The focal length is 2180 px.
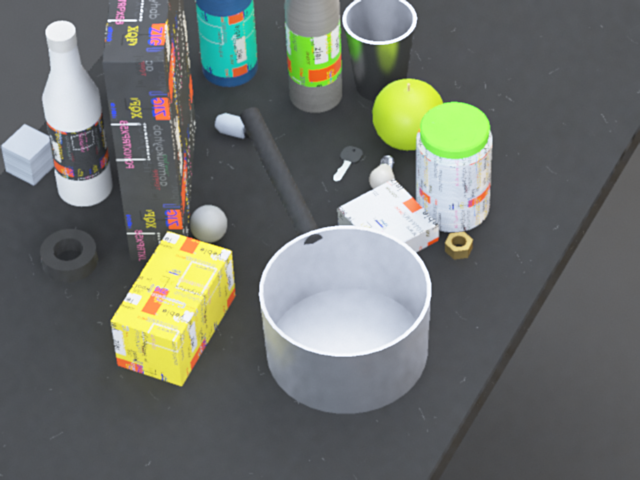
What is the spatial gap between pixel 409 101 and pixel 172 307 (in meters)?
0.378

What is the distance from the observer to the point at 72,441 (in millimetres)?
2168

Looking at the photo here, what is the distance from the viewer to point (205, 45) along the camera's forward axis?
8.090 feet

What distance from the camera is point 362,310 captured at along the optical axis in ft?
7.431

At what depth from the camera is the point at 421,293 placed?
2.208m

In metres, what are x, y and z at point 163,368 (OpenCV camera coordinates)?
(-0.158, 0.130, 2.200)

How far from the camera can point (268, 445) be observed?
2158 millimetres

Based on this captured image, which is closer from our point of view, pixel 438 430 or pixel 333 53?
pixel 438 430

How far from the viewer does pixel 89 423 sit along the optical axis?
2.182 meters

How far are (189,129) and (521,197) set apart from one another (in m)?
0.369

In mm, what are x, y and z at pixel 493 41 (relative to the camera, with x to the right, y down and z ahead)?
(202, -231, 2537)

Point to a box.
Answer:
(150, 118)

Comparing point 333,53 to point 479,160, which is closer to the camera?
point 479,160

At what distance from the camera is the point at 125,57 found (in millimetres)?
2112

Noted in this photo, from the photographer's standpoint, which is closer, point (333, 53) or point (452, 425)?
point (452, 425)

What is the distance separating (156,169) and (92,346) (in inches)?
7.72

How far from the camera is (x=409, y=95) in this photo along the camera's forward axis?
2.377 m

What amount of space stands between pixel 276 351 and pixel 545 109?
49.3 cm
